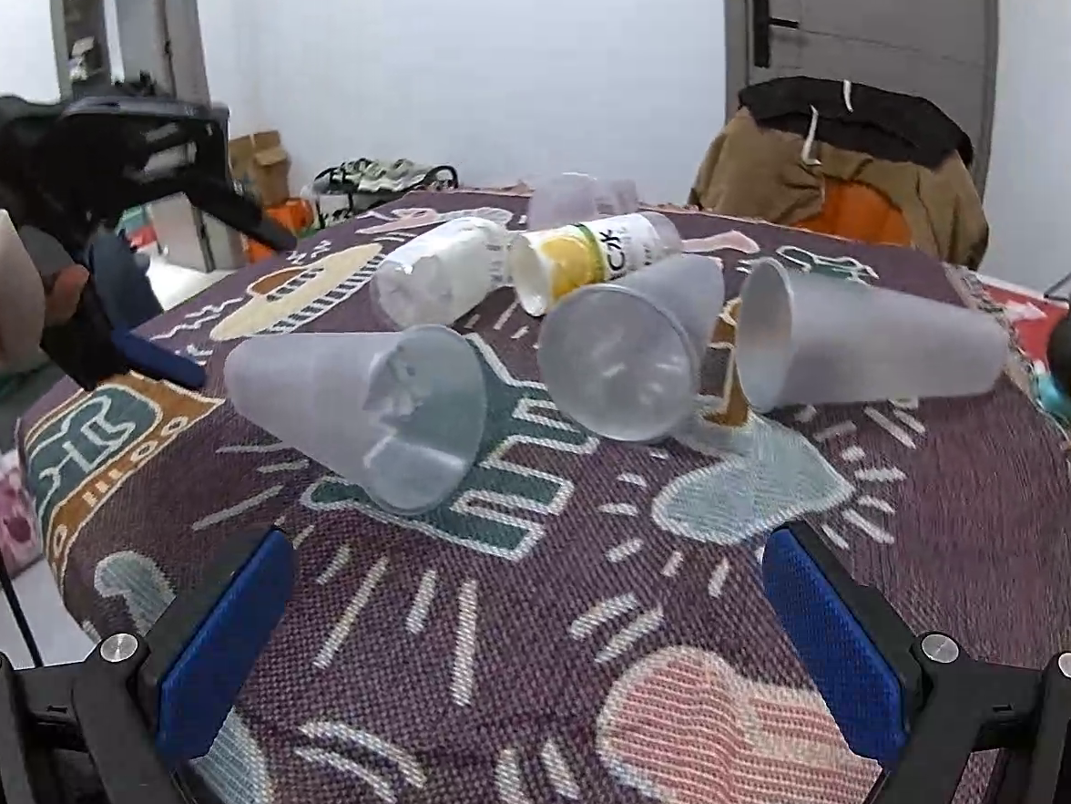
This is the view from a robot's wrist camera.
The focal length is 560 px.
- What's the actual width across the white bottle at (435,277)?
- 67 millimeters
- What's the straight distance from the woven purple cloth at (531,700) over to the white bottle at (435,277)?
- 290 millimeters
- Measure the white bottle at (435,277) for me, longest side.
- 120 millimeters
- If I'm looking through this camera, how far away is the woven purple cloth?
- 176 millimeters
